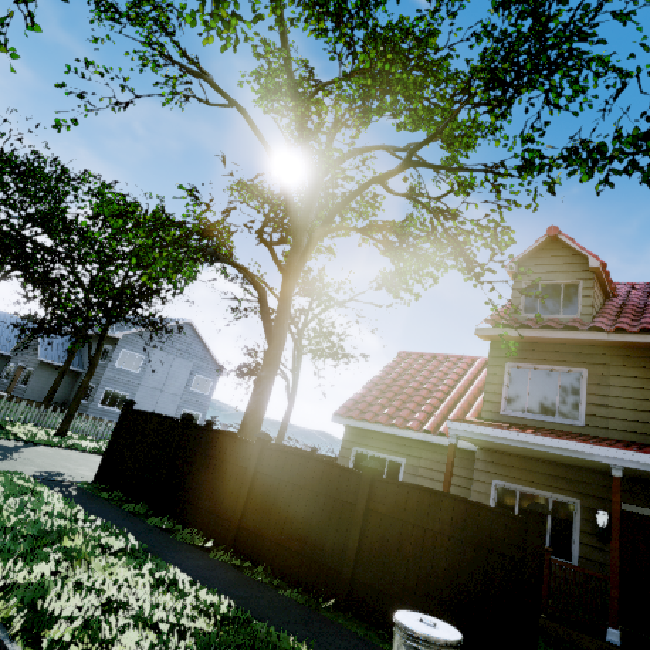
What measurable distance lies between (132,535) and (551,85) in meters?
12.7

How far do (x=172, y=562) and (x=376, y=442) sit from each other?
8.03 m

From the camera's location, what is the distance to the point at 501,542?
660cm

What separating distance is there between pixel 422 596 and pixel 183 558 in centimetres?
418

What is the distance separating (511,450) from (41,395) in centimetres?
3560

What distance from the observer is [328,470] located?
8.80 metres

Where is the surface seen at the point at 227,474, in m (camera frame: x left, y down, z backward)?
(2.05, 3.16, -10.36)

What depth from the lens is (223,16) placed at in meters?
8.74

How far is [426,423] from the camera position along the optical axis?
1402cm

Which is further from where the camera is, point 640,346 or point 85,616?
point 640,346

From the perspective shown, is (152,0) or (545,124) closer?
(545,124)

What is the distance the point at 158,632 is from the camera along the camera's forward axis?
18.7 feet

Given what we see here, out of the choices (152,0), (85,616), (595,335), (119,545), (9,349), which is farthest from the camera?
(9,349)

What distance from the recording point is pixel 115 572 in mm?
6832

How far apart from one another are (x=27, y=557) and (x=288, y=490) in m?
4.12

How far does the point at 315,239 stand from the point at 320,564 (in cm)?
935

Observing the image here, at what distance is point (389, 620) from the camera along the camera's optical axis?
23.7 feet

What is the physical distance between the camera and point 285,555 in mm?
8739

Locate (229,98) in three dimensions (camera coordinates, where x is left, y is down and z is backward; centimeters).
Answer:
(343, -821, -1582)

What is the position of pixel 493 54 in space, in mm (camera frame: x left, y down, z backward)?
(-3581, -5742, -8859)

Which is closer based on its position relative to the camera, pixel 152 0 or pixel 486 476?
pixel 486 476

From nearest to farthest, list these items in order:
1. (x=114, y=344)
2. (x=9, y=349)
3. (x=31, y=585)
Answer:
(x=31, y=585) < (x=114, y=344) < (x=9, y=349)

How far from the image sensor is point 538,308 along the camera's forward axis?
1228cm
